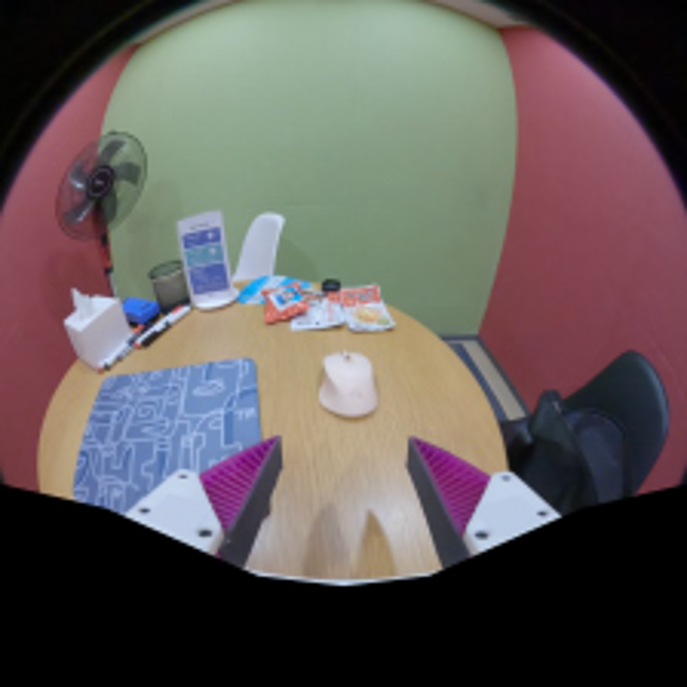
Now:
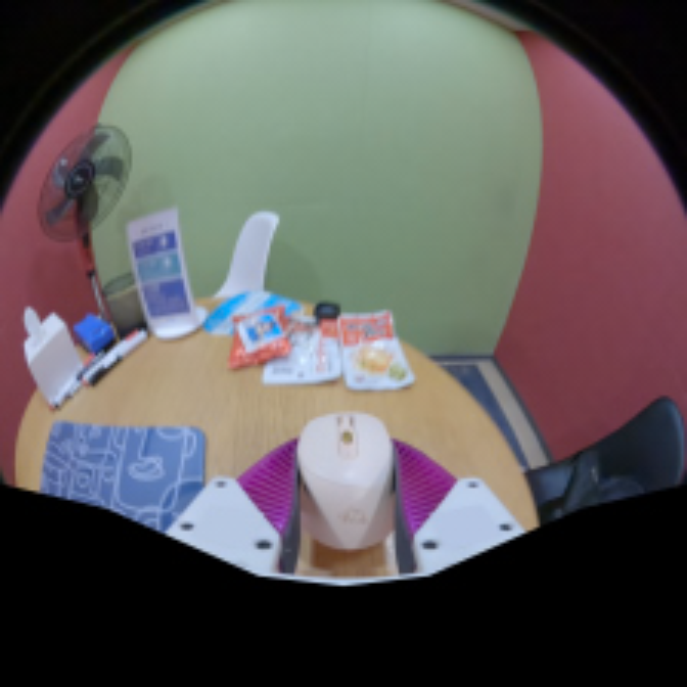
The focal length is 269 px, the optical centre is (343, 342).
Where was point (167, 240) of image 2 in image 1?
[212, 234]
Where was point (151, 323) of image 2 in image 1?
[194, 299]
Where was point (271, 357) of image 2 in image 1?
[296, 313]
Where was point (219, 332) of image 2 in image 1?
[251, 302]
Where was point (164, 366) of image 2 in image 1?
[211, 326]
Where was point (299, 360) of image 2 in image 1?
[315, 316]
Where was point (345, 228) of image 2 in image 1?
[338, 224]
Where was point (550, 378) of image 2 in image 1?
[530, 352]
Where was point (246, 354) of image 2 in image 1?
[278, 312]
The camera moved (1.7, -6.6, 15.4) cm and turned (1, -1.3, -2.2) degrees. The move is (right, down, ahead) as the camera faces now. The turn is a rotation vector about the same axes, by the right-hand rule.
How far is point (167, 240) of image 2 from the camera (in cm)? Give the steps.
Match in image 1: (212, 234)
Lens distortion: too large to triangulate
Depth ≈ 30.5 cm
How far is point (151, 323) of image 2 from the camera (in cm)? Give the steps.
Match in image 1: (194, 299)
Lens distortion: too large to triangulate
Depth ≈ 36.8 cm
